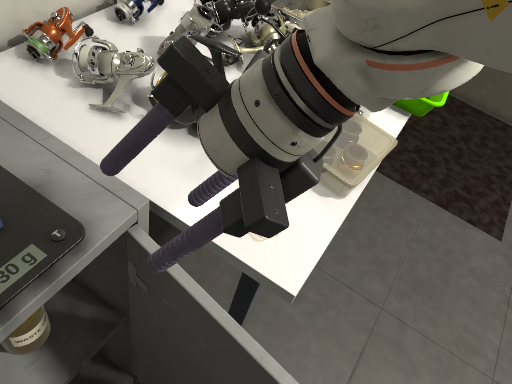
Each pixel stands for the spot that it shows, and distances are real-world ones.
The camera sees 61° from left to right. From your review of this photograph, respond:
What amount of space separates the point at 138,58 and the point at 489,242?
1.62m

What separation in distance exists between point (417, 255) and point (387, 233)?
0.14m

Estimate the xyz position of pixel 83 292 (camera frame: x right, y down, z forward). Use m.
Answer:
(-0.343, 0.200, 0.862)

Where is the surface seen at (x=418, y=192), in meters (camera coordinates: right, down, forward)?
(0.707, 0.002, 1.886)

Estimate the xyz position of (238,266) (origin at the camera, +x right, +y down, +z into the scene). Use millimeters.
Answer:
(-25, 107, 624)

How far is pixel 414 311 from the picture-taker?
1.50m

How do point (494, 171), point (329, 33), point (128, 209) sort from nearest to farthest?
point (329, 33)
point (128, 209)
point (494, 171)

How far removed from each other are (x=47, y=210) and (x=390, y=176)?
163.4cm

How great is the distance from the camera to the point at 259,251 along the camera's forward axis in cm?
62.6

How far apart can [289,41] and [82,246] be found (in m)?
0.38

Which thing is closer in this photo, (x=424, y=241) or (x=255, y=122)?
(x=255, y=122)

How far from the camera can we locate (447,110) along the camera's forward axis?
2.35 m

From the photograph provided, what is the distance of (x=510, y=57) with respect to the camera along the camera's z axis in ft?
0.60

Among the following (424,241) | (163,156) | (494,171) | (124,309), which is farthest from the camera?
(494,171)

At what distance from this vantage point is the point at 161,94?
0.30 metres

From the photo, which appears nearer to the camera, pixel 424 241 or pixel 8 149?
pixel 8 149

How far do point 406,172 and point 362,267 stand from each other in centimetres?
60.2

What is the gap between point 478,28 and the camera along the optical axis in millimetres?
185

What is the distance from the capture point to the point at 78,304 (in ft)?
2.77

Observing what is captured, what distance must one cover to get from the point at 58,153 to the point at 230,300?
0.90m

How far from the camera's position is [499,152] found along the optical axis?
2200 millimetres

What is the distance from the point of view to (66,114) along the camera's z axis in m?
0.72
